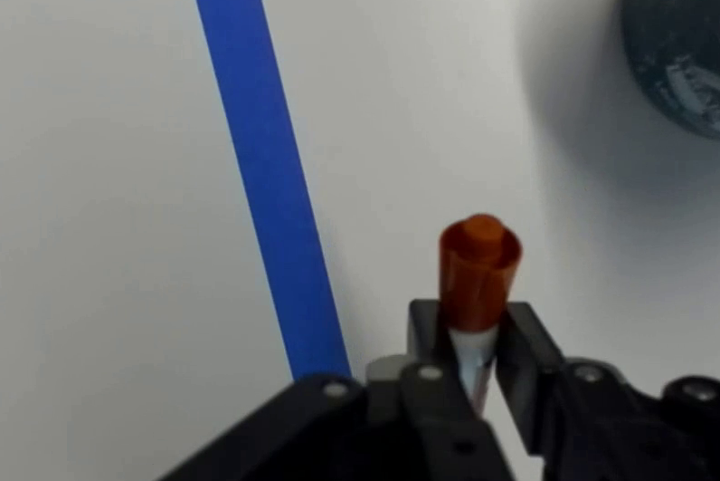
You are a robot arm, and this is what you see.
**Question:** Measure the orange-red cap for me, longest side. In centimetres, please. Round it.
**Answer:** 3

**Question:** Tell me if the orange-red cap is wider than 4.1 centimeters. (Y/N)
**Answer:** N

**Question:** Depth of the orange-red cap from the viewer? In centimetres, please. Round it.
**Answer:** 14

